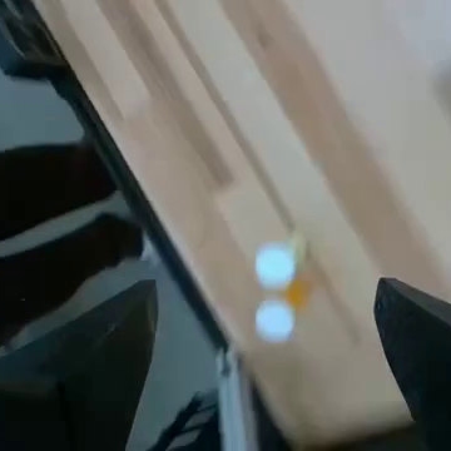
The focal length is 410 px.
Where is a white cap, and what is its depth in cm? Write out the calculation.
Location: (273, 312)
Edge pixels: (256, 320), (293, 320)
Size in the image = 293 - 256 = 37 px
Physical size ~ 2.5 cm
Depth = focal length * physical size / size in the image = 410 * 2.5 / 37 = 27.7 cm
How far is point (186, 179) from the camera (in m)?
0.345
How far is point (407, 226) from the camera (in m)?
0.284
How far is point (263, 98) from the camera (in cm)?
30.6
